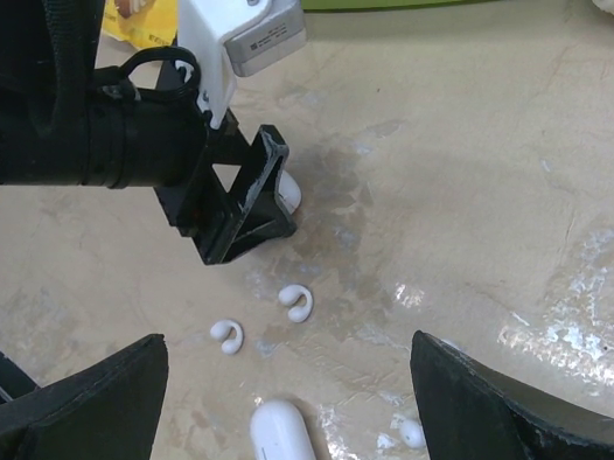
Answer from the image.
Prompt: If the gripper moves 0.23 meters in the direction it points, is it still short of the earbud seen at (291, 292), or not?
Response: no

